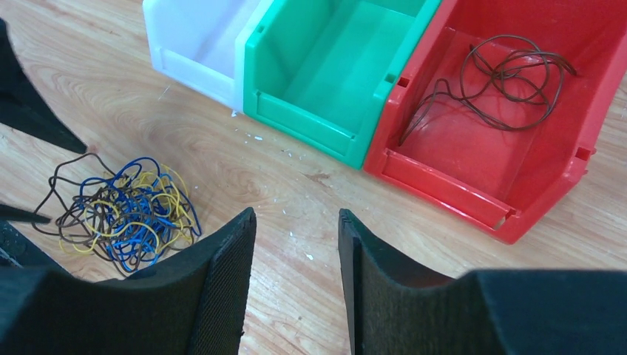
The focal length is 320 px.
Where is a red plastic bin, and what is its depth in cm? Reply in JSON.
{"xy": [495, 174], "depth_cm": 26.0}
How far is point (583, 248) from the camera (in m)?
0.237
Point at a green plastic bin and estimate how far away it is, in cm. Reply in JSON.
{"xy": [330, 47], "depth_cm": 32.4}
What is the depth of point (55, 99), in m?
0.389
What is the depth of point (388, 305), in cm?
6.0
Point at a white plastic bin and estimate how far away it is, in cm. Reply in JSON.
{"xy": [199, 29], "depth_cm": 34.5}
